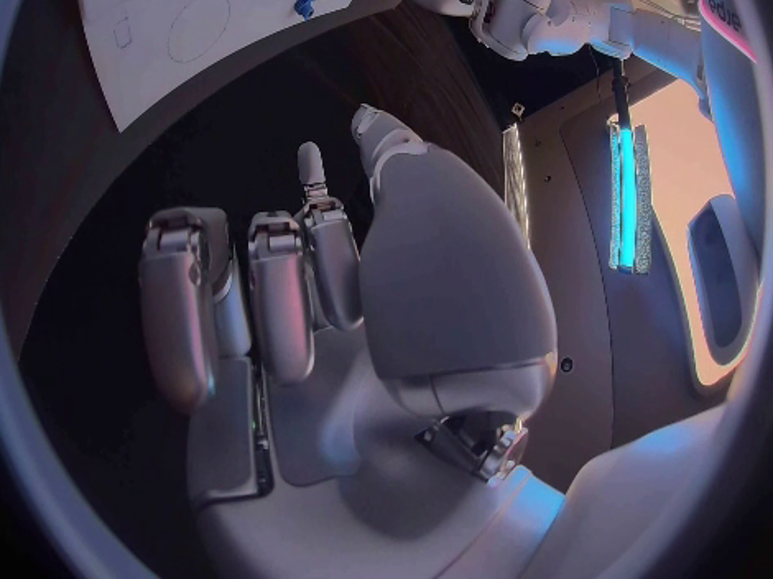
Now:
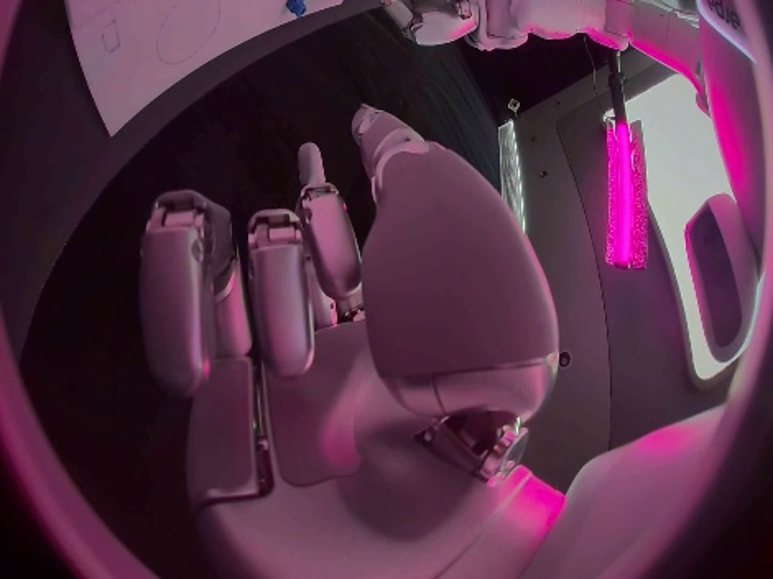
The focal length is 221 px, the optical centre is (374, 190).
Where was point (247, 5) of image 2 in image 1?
[256, 7]
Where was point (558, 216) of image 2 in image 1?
[562, 221]
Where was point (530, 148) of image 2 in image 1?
[534, 153]
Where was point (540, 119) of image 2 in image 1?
[544, 123]
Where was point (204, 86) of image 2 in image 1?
[212, 85]
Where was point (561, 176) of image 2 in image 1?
[565, 181]
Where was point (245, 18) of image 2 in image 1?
[254, 20]
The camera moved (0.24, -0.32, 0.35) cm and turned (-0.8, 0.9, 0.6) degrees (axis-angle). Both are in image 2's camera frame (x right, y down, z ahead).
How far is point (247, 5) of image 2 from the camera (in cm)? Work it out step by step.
In image 1: (256, 7)
Lens distortion: too large to triangulate
Depth ≈ 17.9 cm
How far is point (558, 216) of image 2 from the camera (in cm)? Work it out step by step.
In image 1: (562, 221)
Lens distortion: too large to triangulate
Depth ≈ 138.6 cm
